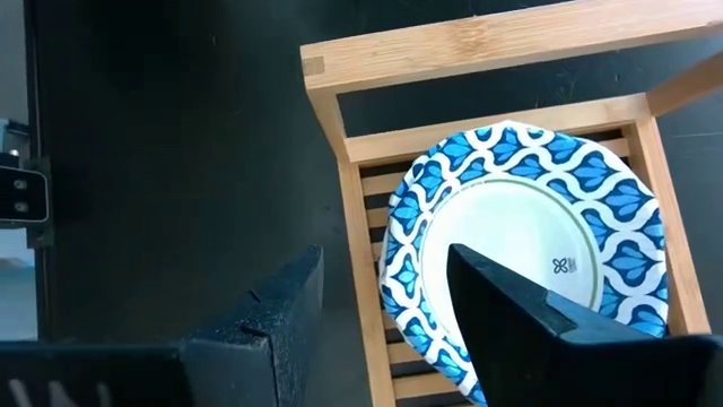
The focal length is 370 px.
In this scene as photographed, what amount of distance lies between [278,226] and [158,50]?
198mm

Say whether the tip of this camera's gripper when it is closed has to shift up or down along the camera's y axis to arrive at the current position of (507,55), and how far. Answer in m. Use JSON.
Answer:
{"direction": "up", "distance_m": 0.076}

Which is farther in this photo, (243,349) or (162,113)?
(162,113)

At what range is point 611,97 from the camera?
306 millimetres

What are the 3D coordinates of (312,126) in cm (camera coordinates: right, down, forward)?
(-4.1, -6.4, 31.5)

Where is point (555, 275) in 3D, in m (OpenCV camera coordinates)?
(0.141, 0.054, 0.263)

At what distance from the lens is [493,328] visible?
0.078m

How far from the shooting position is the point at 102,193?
0.315 m

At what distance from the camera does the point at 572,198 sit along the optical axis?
0.258 meters

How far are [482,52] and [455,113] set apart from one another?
0.170m

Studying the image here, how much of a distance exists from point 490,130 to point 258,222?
0.636ft

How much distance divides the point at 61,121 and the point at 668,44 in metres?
0.536

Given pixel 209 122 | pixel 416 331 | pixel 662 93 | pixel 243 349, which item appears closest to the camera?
pixel 243 349

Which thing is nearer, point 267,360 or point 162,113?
point 267,360

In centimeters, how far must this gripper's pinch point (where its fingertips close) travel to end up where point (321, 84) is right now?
7.9

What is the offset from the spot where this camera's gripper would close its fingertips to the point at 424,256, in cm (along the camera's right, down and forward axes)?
(3.4, 2.0, 14.5)

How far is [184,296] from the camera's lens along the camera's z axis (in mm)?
301

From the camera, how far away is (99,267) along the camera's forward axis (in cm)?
30.7

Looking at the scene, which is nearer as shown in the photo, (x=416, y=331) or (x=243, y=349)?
(x=243, y=349)

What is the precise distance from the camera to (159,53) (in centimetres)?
33.0

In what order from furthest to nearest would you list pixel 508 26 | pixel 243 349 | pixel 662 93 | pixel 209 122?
1. pixel 209 122
2. pixel 662 93
3. pixel 508 26
4. pixel 243 349

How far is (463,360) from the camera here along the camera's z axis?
0.767 ft

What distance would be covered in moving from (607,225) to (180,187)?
332 mm

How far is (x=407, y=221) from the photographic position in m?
0.238

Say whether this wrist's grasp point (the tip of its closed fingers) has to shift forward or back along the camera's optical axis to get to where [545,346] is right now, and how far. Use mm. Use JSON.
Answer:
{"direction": "back", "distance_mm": 48}

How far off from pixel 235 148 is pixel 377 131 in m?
0.123

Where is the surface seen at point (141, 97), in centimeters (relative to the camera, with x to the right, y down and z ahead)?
(-19.5, -9.2, 32.6)
